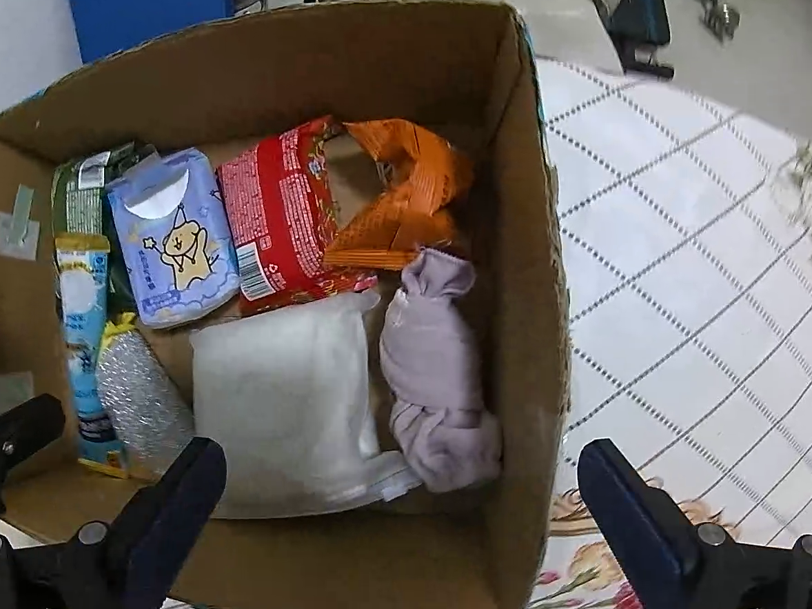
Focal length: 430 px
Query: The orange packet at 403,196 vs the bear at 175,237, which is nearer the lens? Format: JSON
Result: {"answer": "orange packet"}
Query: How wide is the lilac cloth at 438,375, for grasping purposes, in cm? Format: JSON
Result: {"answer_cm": 4.6}
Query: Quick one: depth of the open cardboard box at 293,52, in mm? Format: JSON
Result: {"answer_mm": 163}
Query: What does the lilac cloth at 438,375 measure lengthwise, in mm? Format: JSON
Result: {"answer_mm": 110}
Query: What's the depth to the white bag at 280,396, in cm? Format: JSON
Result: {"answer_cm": 18.9}
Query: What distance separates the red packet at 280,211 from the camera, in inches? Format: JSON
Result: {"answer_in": 8.1}
